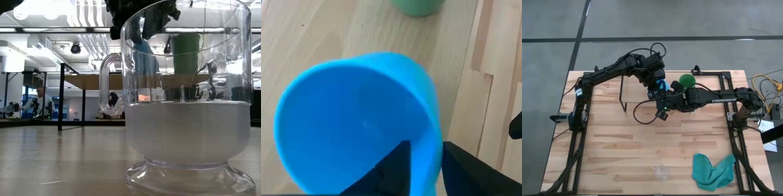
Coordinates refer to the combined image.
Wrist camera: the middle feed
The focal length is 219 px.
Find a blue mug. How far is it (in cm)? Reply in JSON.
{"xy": [358, 123], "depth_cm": 15.1}
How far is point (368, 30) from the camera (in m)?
0.209
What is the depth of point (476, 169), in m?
0.074
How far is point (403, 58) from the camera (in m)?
0.199
